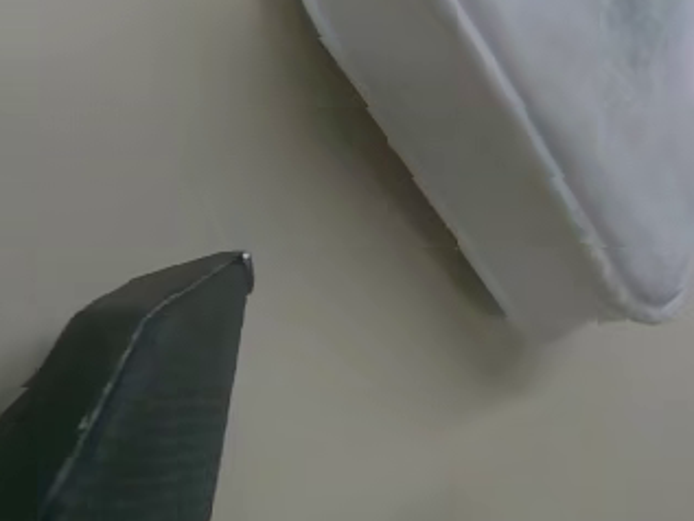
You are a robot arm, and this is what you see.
- The point at (x=82, y=445) and the point at (x=160, y=388): distance? (in centimetres) Return JSON.
- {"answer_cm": 1.1}
- Compared with the point at (x=506, y=90), is the point at (x=82, y=445) farther from the camera? Return JSON.
- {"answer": false}
- What depth would a depth sensor at the camera report for the point at (x=160, y=388)? (in centimetres) Return JSON.
- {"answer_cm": 7.5}
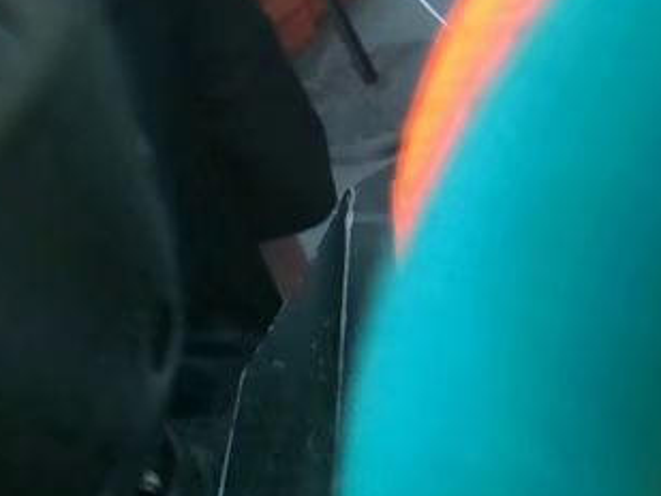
- The point at (x=236, y=33) and the point at (x=339, y=317): distance? (in centimetres) Return JSON.
- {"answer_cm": 79.1}
- Compared with the point at (x=236, y=33), is the point at (x=392, y=326) farther from the camera? Return JSON.
- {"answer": false}
- What depth would a depth sensor at the camera report for the point at (x=567, y=364)? (in centimetres) Return JSON.
- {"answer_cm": 5.9}
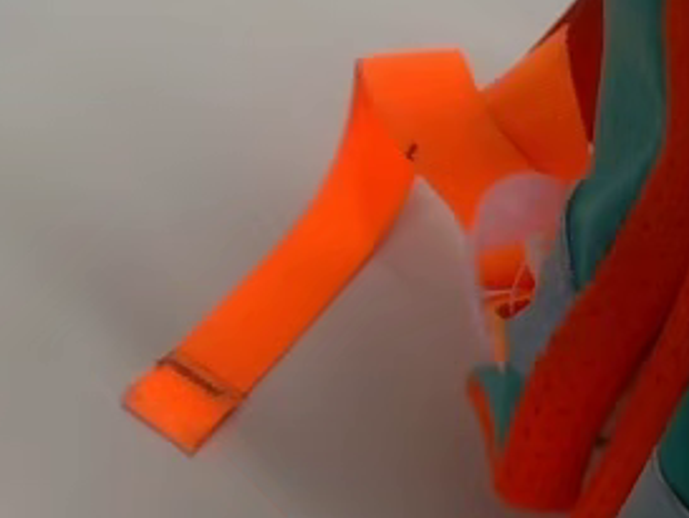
- The point at (x=344, y=160) and the point at (x=675, y=413): distance? (in centimetres) Return JSON.
- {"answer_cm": 16.3}
- Compared with the point at (x=389, y=145), is the point at (x=566, y=466) farther from the camera? Return JSON.
- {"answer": false}
- What depth would a depth sensor at the camera report for the point at (x=531, y=160)? (in centimetres) Return JSON.
- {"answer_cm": 23.2}
